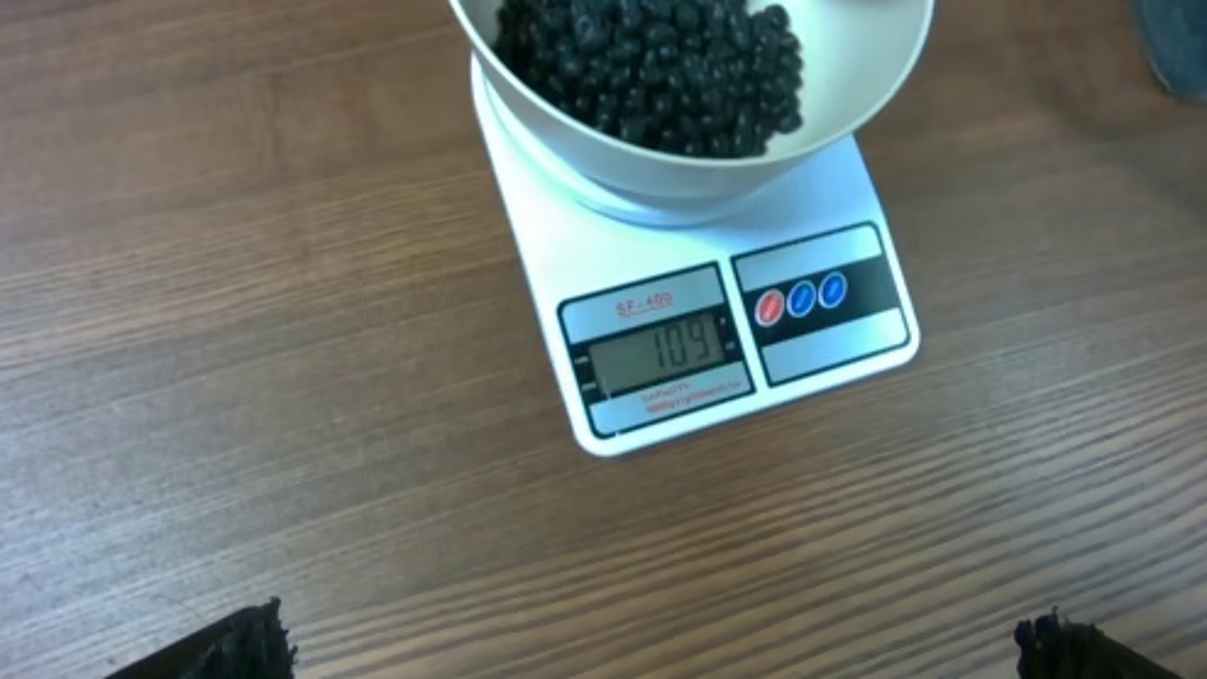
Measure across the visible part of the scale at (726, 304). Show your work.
Physical size ≈ 15.0 cm
Opposite edges: (526, 265), (862, 161)
Apparent size = √((862 - 526)² + (265 - 161)²) = 352 px
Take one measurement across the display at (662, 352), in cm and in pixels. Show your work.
Physical size ≈ 5.0 cm
Opposite edges: (597, 372), (716, 336)
Apparent size = √((716 - 597)² + (372 - 336)²) = 124 px
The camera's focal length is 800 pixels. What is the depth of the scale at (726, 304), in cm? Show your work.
Distance from the camera = focal length · physical size / apparent size = 800 · 15.0 / 352 = 34.1 cm
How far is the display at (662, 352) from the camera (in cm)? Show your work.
Distance from the camera = focal length · physical size / apparent size = 800 · 5.0 / 124 = 32.3 cm
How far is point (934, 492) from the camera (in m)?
0.34
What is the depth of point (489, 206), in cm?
33.1
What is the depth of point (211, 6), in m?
0.33
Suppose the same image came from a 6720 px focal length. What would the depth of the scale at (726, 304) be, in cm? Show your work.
Distance from the camera = focal length · physical size / apparent size = 6720 · 15.0 / 352 = 286.4 cm
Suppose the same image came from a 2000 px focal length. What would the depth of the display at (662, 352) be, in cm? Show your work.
Distance from the camera = focal length · physical size / apparent size = 2000 · 5.0 / 124 = 80.6 cm
